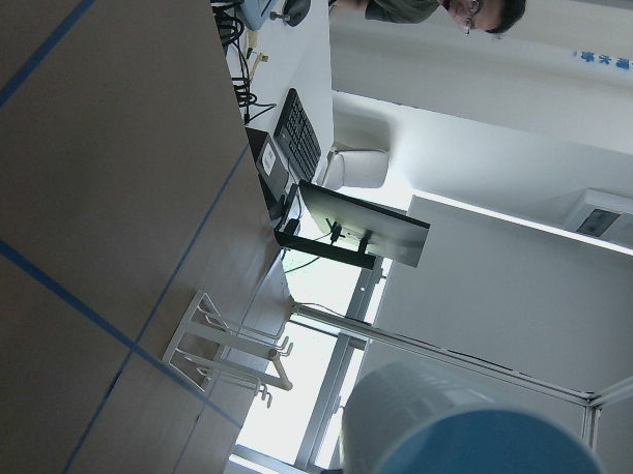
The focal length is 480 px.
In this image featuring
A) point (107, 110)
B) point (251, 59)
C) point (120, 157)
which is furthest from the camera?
point (251, 59)

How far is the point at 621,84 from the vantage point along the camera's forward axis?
2.28 meters

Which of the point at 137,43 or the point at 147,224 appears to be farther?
the point at 147,224

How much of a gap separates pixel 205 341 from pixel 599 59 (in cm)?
226.9

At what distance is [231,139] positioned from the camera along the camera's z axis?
79.8 centimetres

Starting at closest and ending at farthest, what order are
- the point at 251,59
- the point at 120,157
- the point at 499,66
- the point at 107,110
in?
1. the point at 107,110
2. the point at 120,157
3. the point at 251,59
4. the point at 499,66

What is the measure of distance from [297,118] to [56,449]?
3.291 ft

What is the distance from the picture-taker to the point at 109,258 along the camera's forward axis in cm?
57.4

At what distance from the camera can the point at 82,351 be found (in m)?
0.57

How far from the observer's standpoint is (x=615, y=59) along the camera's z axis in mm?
2238

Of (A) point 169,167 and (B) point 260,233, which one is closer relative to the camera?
(A) point 169,167

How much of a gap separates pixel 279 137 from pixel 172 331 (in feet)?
2.11

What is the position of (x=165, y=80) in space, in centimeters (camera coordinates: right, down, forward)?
(-18.3, -19.0, 58.2)

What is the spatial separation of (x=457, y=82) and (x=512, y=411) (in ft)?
7.93

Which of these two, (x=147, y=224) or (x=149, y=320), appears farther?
(x=149, y=320)

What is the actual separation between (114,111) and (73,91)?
0.06 metres

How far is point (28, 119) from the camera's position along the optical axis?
1.354ft

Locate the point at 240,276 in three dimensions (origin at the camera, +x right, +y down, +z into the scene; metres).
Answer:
(-0.160, 0.084, 1.015)

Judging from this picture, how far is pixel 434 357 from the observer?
4.723ft

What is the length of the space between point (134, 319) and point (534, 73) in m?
2.33

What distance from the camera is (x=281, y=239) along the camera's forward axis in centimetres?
135.6

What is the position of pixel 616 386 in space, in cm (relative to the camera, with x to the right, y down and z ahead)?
(74.7, 37.3, 119.6)

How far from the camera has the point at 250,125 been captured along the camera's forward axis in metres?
1.09
